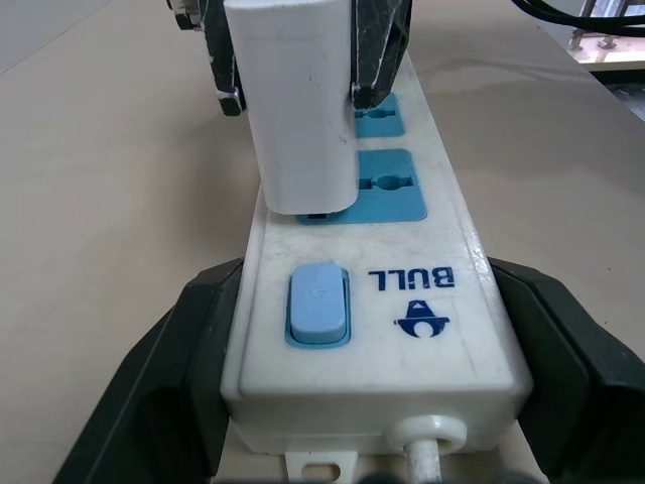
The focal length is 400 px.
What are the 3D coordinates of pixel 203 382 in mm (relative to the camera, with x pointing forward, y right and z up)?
(66, -20, -23)

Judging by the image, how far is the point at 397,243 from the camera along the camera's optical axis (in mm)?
92

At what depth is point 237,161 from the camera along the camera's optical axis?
18.0 cm

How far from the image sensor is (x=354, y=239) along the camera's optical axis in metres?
0.093

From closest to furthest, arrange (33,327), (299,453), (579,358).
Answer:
(579,358) → (299,453) → (33,327)

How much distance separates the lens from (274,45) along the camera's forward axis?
0.219 feet

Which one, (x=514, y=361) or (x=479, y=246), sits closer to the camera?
(x=514, y=361)

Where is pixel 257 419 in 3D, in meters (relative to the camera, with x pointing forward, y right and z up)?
(0.077, -0.013, -0.034)

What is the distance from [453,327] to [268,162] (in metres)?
0.051

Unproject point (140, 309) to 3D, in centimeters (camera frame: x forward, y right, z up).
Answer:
(12.5, -5.8, -2.1)

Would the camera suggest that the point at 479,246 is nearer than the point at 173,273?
Yes

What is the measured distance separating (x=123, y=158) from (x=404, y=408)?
172mm

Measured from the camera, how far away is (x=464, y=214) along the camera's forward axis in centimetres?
10.3

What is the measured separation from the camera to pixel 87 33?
315mm

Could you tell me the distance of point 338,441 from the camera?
84mm

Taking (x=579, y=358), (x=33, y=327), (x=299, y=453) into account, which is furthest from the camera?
(x=33, y=327)

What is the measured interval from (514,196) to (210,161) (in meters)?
0.131

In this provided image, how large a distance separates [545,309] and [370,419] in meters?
0.039

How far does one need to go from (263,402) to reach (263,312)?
18 millimetres

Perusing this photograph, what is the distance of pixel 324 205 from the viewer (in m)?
0.092

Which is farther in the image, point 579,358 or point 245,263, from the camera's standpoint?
point 245,263

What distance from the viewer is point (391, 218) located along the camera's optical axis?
98 millimetres

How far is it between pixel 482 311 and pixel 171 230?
115 millimetres
